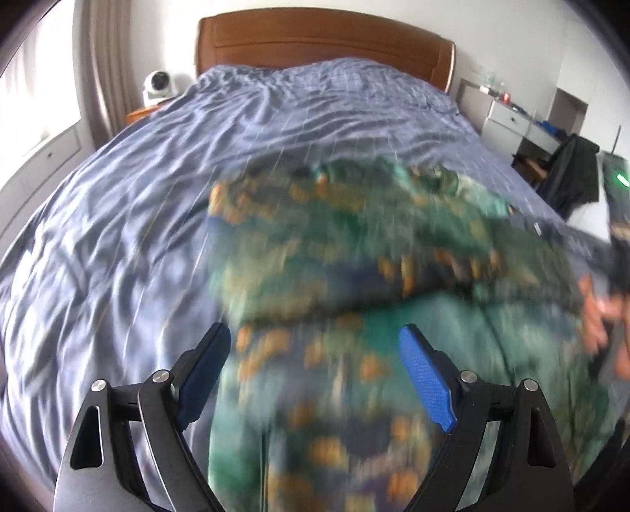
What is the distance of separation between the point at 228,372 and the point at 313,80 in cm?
136.0

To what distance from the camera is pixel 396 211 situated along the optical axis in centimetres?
27.9

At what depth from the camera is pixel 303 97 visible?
2.870ft

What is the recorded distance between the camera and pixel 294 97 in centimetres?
87.3

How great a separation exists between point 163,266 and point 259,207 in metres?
0.13

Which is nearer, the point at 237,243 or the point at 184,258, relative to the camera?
the point at 237,243

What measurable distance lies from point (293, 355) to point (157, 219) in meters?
0.25

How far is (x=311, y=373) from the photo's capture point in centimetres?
16.0

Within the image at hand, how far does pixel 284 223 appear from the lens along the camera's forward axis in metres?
0.24

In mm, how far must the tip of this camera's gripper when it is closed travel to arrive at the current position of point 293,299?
65

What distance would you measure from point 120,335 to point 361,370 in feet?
0.74

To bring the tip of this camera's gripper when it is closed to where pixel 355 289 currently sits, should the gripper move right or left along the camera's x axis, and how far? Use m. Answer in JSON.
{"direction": "right", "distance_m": 0.036}

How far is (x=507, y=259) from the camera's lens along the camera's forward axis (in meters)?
0.25

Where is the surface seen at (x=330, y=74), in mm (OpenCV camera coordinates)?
(97, -1006, 1029)

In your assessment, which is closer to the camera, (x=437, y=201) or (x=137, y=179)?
(x=437, y=201)

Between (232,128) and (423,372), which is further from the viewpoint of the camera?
(232,128)

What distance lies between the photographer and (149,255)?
0.816ft

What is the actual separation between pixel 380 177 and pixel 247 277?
0.852 ft

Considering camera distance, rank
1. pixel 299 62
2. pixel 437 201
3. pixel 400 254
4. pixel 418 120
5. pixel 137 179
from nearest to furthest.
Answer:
1. pixel 400 254
2. pixel 437 201
3. pixel 137 179
4. pixel 418 120
5. pixel 299 62

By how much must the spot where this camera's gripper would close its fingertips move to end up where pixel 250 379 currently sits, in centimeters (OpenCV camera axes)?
(-4.4, 4.9, 2.3)

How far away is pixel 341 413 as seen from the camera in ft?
0.46

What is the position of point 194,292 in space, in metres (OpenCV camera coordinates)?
(-0.119, 0.032, 0.224)

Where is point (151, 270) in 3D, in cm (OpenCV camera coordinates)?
(-18.4, 1.2, 23.4)

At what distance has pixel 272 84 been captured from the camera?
1011 mm

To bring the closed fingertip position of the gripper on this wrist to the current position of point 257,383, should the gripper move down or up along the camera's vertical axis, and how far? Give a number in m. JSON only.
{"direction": "down", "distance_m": 0.051}

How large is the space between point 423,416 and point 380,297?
4.30 inches

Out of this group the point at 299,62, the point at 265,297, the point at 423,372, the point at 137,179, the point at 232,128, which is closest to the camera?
the point at 423,372
